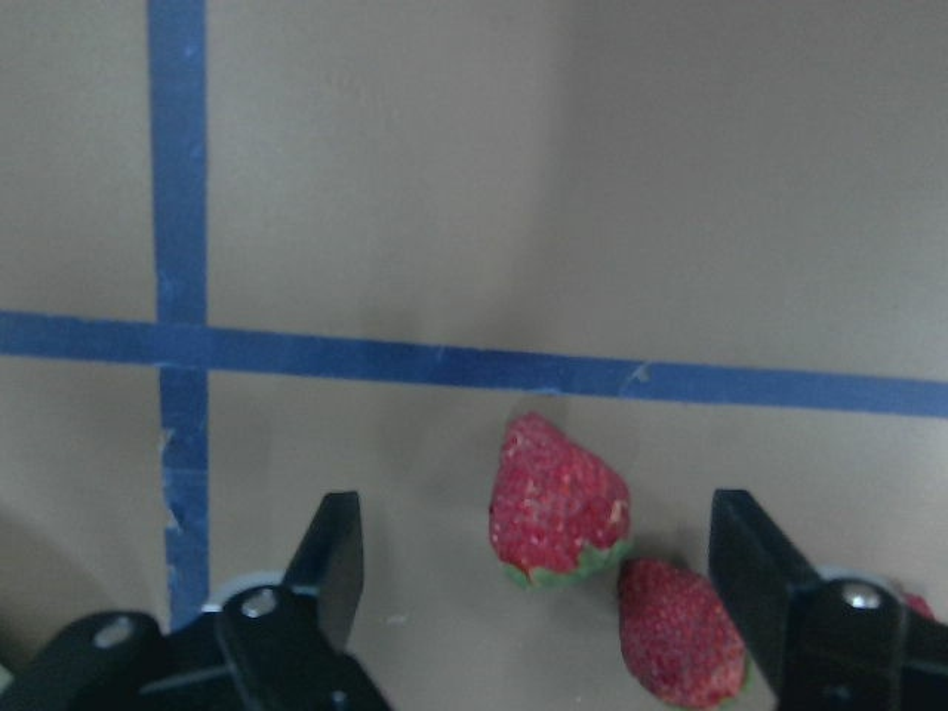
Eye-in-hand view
Question: In this picture, how far from the camera is the red strawberry @ column 560, row 502? Round it.
Answer: 14 centimeters.

Question: would the red strawberry @ column 560, row 502 be more than 1 centimeter across
Answer yes or no.
Answer: Yes.

